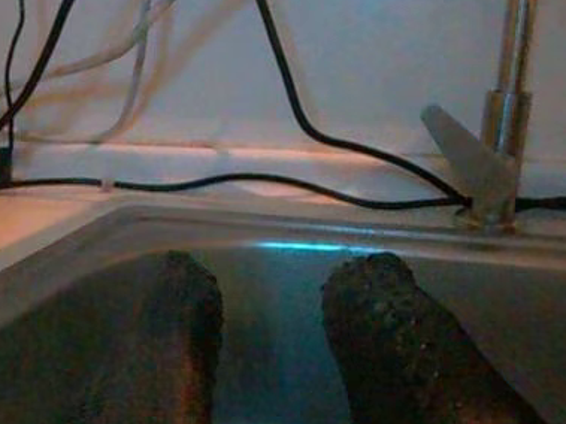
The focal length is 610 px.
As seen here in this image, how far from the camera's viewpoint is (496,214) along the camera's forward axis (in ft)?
1.349

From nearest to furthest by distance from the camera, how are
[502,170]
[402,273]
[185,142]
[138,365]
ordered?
[138,365] < [402,273] < [502,170] < [185,142]

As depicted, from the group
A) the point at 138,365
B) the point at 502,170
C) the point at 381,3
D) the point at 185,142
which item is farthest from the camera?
the point at 185,142

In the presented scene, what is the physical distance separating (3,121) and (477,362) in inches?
18.72

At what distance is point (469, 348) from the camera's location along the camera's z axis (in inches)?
2.92

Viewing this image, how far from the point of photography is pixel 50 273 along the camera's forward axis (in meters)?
0.335

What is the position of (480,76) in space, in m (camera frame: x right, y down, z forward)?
(0.136, -0.093, 0.436)

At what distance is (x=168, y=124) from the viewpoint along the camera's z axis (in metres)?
0.507

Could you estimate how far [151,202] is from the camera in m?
0.476

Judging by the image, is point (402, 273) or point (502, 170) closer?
point (402, 273)

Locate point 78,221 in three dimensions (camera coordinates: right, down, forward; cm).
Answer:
(-15.0, 0.7, 43.0)

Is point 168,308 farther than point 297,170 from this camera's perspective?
No

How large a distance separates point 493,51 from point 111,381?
41.8 centimetres

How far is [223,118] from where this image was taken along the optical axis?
49.5cm

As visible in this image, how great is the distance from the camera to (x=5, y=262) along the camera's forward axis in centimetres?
35.3

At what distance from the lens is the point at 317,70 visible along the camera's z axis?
0.461 meters

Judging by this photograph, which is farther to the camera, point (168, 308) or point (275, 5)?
point (275, 5)

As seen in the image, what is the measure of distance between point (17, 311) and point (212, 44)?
0.270 metres

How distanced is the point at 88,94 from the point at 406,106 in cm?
26.6

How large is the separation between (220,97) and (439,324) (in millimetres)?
432

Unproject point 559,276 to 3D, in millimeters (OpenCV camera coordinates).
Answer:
(166, 40, 376)

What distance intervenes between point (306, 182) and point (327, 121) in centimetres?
4.9

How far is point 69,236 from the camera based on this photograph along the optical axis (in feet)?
1.306
